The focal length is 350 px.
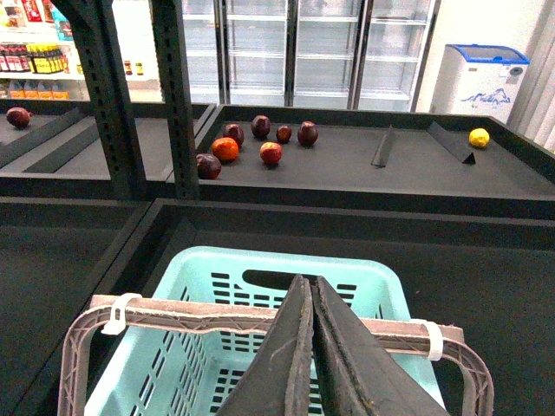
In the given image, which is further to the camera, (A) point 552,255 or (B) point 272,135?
(B) point 272,135

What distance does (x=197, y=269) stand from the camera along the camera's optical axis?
45.9 centimetres

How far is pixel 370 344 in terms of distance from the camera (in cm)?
7.1

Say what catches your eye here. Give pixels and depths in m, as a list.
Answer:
- basket [183,287]: 0.437 m

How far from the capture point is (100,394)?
286mm

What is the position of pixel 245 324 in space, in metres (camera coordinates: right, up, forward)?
(-0.020, -0.074, 0.225)

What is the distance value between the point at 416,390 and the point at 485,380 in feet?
0.69

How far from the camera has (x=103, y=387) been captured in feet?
0.95

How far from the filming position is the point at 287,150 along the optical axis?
1328mm

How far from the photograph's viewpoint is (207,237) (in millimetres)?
811

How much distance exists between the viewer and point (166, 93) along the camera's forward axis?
70.2cm

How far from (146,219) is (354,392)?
0.75 meters

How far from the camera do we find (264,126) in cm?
142.2

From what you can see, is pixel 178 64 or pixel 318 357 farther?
pixel 178 64

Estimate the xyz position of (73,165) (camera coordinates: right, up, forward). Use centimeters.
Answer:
(-68.9, 15.5, 116.2)

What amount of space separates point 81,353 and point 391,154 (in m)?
1.25

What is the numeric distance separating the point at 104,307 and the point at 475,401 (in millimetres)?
252
